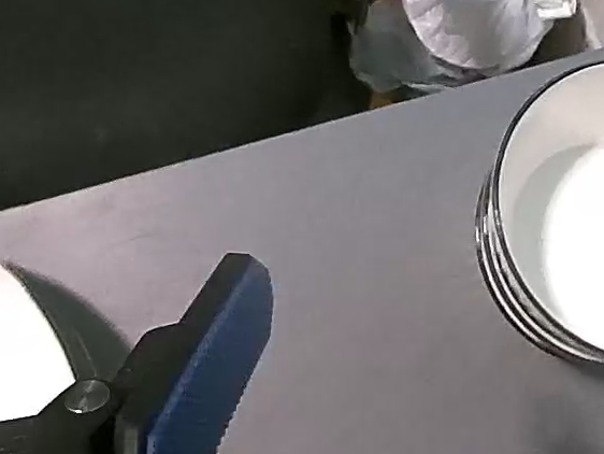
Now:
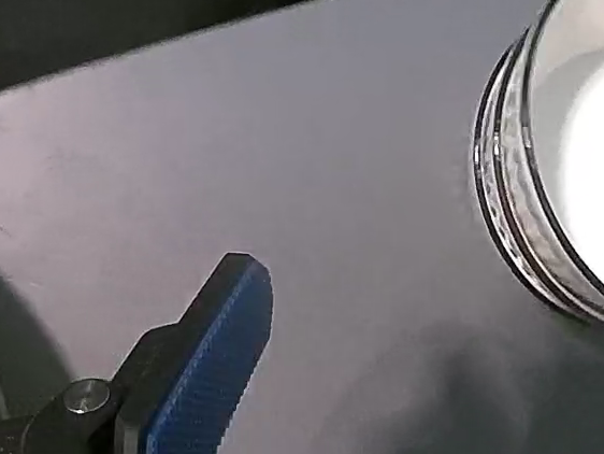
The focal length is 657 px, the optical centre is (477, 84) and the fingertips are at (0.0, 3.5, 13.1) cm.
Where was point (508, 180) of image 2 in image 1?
[500, 253]
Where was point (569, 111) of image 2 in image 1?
[552, 196]
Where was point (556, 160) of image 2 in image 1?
[540, 236]
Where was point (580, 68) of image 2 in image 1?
[564, 160]
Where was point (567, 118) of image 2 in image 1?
[551, 202]
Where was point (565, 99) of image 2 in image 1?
[550, 186]
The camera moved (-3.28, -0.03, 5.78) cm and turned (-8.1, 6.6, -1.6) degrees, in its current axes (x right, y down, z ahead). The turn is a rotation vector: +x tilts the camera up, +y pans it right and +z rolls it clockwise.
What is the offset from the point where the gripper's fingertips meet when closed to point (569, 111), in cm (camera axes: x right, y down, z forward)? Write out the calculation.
In image 1: (552, 196)
Lens distortion: small
Without the rotation = (552, 196) rotated by (8.1, -6.6, 1.6) degrees = (474, 103)
Parallax in x = 474 − 569 = -95 px
Pixels from centre = 474 − 477 = -3 px
Depth = (focal length × move right − pixels from centre × move ahead) / parallax = (657 × (-3.28) − (-3) × 5.78) / (-95) = (-2154.96 − (-17.34)) / (-95) = -2137.62 / (-95) = 22.5 cm
Right of the camera = (x − centre x) × depth / focal length = (569 − 477) × 22.5 / 657 = 3.2 cm
Down from the camera = (y − centre y) × depth / focal length = (111 − 84) × 22.5 / 657 = 0.9 cm
From the fingertips = (right, down, depth) − fingertips = (3.2, 0.9, 22.5) − (0.0, 3.5, 13.1) = (3.2, -2.6, 9.4) cm
Between the fingers? no
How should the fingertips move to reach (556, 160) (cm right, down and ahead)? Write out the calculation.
In image 1: (540, 236)
Lens distortion: small
Without the rotation = (540, 236) rotated by (8.1, -6.6, 1.6) degrees = (461, 141)
Parallax in x = 461 − 556 = -95 px
Pixels from centre = 461 − 477 = -16 px
Depth = (focal length × move right − pixels from centre × move ahead) / parallax = (657 × (-3.28) − (-16) × 5.78) / (-95) = (-2154.96 − (-92.48)) / (-95) = -2062.48 / (-95) = 21.7 cm
Right of the camera = (x − centre x) × depth / focal length = (556 − 477) × 21.7 / 657 = 2.6 cm
Down from the camera = (y − centre y) × depth / focal length = (160 − 84) × 21.7 / 657 = 2.5 cm
From the fingertips = (right, down, depth) − fingertips = (2.6, 2.5, 21.7) − (0.0, 3.5, 13.1) = (2.6, -1.0, 8.6) cm
Between the fingers? no
